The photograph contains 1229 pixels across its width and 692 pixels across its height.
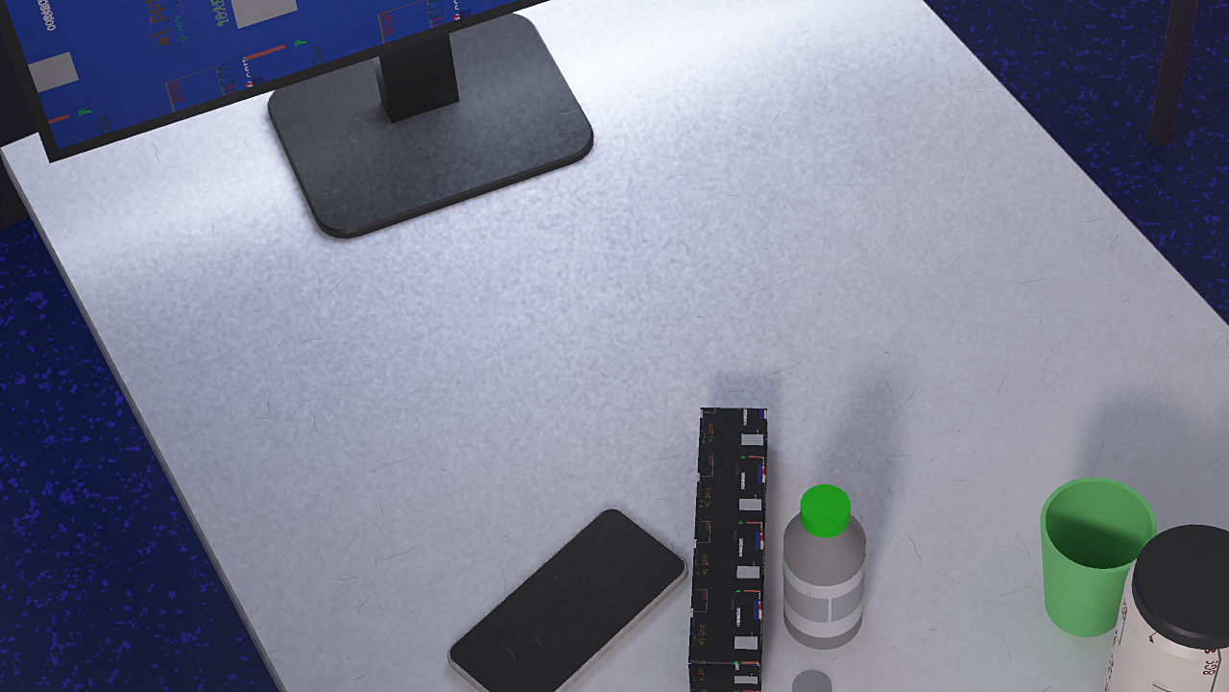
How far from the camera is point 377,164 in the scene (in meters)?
1.744

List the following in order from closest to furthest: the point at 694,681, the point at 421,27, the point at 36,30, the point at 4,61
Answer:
1. the point at 694,681
2. the point at 36,30
3. the point at 421,27
4. the point at 4,61

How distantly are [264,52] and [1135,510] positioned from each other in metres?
0.685

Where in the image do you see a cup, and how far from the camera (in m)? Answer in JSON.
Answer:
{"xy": [1092, 539], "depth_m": 1.471}

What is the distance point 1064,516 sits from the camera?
1450 millimetres

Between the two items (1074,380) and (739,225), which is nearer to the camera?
(1074,380)

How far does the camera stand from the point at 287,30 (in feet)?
5.402

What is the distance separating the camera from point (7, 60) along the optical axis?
8.466 ft

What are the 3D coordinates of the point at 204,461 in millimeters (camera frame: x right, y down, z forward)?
(-281, 79, 1595)

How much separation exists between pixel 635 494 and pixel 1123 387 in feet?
1.125

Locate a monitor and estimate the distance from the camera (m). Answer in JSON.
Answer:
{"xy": [328, 127], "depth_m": 1.771}

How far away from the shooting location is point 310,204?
172.4 centimetres

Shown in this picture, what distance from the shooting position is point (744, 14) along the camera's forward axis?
6.016 ft

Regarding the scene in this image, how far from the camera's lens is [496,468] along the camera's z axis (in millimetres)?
1577

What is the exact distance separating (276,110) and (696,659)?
0.601 meters

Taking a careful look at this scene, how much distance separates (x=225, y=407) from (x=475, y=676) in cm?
29.2

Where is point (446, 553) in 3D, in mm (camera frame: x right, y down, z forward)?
(-111, 137, 1537)

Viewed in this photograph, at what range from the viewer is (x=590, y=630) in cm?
148.5

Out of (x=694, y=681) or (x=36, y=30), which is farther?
(x=36, y=30)
